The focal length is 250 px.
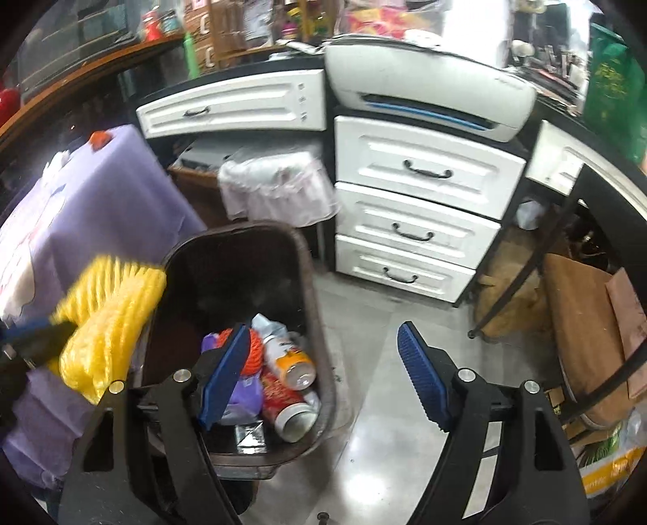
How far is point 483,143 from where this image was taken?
0.391 metres

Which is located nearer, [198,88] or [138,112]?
[198,88]

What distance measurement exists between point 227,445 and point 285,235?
328 millimetres

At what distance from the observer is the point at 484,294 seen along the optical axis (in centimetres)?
67.5

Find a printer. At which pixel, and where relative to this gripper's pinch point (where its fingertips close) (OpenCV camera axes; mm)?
(429, 89), offset (184, -339, 202)

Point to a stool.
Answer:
(582,323)

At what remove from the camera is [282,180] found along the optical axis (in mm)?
610

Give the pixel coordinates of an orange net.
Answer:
(255, 355)

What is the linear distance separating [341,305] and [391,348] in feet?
0.743

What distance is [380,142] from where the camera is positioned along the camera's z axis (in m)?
0.485

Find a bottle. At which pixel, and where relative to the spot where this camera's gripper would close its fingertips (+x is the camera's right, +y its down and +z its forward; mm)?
(287, 355), offset (-56, 107, 228)

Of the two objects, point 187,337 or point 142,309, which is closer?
point 142,309

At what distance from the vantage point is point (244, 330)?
10.8cm

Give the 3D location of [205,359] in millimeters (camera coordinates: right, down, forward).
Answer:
(-47, 39, 84)

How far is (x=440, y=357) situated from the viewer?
0.086 meters

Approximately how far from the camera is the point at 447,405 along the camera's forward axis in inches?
2.48

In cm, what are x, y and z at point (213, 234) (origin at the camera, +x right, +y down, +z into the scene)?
(-15.8, -3.8, 33.1)

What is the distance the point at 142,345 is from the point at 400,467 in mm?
697

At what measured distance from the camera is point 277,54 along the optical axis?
18.49 inches

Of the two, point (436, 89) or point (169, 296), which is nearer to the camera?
point (169, 296)

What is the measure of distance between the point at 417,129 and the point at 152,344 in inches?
22.34
